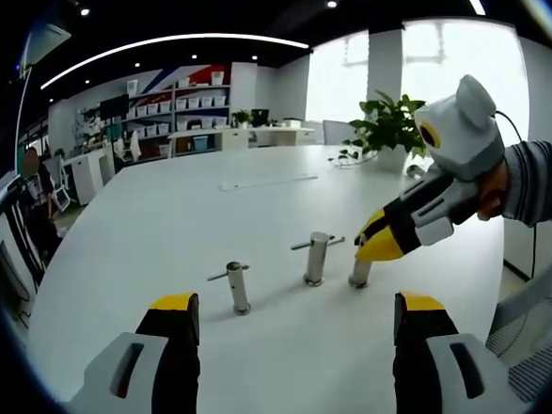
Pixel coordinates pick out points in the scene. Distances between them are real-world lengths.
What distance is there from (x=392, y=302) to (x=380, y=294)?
0.02m

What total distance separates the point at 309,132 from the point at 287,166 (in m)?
2.56

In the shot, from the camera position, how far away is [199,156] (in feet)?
3.02

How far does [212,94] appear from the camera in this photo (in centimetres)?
421.7

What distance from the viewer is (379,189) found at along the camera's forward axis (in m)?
0.54

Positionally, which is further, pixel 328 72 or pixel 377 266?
pixel 328 72

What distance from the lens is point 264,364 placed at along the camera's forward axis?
0.13 meters

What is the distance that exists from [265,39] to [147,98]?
3.22 m

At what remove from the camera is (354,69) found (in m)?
2.60

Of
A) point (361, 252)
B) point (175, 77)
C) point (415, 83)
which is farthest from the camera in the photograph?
point (175, 77)

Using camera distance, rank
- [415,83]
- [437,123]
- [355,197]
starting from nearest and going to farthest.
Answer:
[437,123]
[355,197]
[415,83]

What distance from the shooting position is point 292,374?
12.3 centimetres

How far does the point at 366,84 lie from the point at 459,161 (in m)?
3.31

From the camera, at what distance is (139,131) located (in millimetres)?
3831

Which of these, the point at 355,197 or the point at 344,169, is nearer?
the point at 355,197

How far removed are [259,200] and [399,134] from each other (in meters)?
0.61

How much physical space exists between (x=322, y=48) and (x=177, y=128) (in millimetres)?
3746

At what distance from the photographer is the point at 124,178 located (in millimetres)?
627

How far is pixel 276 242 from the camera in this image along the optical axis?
30.2cm

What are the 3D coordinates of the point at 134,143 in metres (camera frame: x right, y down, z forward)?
(-2.888, -1.275, 3.148)

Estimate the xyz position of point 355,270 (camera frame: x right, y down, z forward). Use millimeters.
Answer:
(91, 73, 208)

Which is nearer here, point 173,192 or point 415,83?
point 173,192

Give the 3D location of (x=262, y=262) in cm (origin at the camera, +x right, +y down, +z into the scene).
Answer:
(-1.8, 7.4, 25.8)
